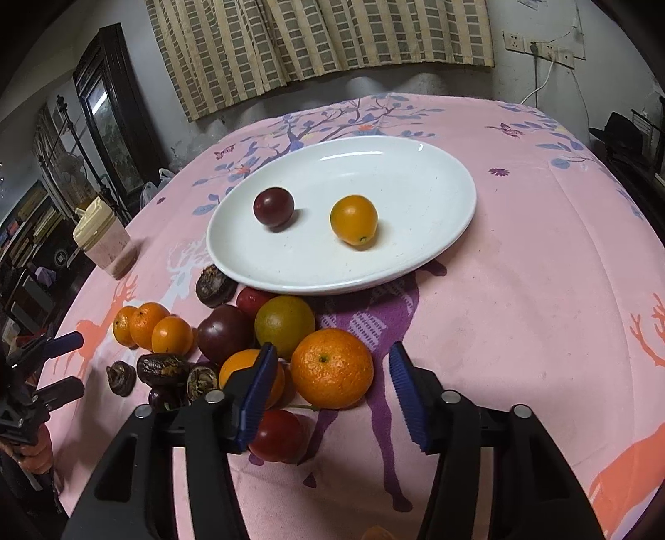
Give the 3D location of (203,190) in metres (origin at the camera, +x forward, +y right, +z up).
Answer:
(0.401, -0.239, 0.170)

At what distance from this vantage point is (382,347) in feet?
0.487

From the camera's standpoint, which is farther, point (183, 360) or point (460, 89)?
point (460, 89)

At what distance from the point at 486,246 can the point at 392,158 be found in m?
0.165

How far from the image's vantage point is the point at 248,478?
10.9cm

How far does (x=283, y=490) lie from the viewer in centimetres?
10.3

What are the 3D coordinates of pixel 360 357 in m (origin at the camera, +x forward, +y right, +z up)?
(0.122, 0.013, -0.037)

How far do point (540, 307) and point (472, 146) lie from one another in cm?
27.2

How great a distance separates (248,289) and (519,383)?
0.607 ft

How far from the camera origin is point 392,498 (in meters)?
0.091

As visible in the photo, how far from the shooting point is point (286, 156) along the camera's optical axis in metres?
0.306

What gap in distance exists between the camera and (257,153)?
43.6 cm

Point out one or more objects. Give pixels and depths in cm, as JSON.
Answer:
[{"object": "large dimpled orange", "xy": [330, 366], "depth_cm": 11.9}]

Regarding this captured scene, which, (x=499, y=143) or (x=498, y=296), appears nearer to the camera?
(x=498, y=296)

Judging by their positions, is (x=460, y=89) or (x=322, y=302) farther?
(x=460, y=89)

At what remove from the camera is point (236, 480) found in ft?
0.356

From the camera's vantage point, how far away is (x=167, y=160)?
1.315 meters

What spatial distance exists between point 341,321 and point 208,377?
0.096 m
